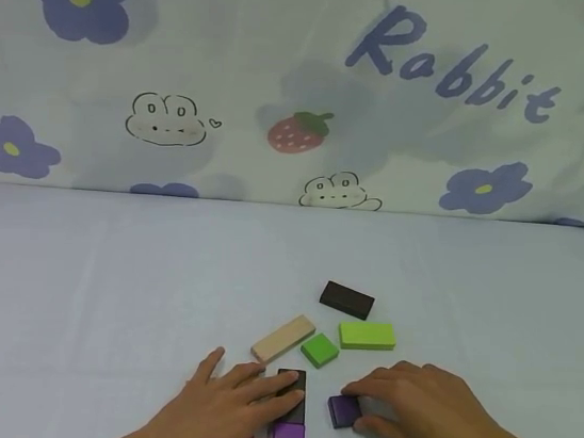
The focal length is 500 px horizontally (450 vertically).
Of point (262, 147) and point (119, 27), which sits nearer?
point (119, 27)

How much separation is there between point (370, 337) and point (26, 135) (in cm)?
50.0

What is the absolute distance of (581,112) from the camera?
0.575 m

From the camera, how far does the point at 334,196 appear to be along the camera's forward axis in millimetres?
704

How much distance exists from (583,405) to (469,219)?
30.0cm

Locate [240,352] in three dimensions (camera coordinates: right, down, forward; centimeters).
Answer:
(-5.5, 16.0, 53.7)

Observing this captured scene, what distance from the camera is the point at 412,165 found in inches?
25.68

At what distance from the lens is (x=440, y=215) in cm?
74.0

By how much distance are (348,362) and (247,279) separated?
0.547 ft

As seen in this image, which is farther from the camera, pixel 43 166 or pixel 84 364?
pixel 43 166

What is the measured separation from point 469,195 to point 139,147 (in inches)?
17.77

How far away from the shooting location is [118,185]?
2.259 feet

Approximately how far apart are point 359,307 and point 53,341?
1.130 ft

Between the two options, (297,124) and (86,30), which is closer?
(86,30)

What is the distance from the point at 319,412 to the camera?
1.650 feet

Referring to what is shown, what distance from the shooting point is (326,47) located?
50.0cm

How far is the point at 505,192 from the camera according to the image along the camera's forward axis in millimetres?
697

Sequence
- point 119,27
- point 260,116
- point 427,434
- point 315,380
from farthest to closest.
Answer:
point 260,116 > point 315,380 > point 119,27 > point 427,434

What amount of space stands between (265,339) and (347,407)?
115 mm

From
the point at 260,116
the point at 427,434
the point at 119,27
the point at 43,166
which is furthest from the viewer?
the point at 43,166

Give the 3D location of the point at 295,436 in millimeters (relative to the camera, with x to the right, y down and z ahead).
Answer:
(3, 229, 474)

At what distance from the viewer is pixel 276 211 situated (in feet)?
2.354

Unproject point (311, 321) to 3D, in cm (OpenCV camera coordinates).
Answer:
(2.3, 13.0, 57.3)
